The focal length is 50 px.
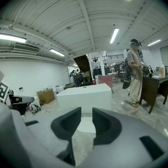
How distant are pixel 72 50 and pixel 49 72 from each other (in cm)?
223.6

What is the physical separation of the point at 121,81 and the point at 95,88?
3.419 m

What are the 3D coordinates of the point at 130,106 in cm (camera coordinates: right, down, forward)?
(120.5, 59.9, 94.1)

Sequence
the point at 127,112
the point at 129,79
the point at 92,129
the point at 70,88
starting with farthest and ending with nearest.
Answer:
the point at 70,88 → the point at 129,79 → the point at 127,112 → the point at 92,129

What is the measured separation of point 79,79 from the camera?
3.692 m

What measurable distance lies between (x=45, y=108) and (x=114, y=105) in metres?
2.550

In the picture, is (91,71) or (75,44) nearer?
(75,44)

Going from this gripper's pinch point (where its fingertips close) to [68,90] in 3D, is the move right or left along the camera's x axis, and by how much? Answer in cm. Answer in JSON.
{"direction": "left", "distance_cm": 52.4}

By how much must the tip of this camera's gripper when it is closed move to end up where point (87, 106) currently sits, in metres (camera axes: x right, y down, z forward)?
(0.081, 0.488, 1.043)

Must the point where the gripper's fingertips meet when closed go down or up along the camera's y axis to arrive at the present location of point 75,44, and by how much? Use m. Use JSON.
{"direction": "up", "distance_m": 2.366}

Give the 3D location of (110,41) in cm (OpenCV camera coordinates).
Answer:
(140.1, -230.3, 199.9)

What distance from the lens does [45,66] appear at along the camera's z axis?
9.417ft

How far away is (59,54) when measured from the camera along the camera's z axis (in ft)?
8.235

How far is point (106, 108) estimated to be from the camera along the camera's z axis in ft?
3.478

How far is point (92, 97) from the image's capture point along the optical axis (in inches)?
42.32

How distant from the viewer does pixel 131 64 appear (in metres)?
0.780

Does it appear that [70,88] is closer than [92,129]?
No

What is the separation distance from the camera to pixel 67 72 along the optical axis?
5379 millimetres

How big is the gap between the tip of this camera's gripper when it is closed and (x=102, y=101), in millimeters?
1086

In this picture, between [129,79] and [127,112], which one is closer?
[127,112]

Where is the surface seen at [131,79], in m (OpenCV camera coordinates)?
(1.124, -0.106, 0.885)

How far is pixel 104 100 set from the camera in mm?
1028

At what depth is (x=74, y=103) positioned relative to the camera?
1217mm

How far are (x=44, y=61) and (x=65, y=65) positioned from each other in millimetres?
2486

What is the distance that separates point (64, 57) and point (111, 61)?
4804 millimetres

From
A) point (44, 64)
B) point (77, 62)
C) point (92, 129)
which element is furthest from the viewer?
point (77, 62)

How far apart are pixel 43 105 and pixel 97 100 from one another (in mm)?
2539
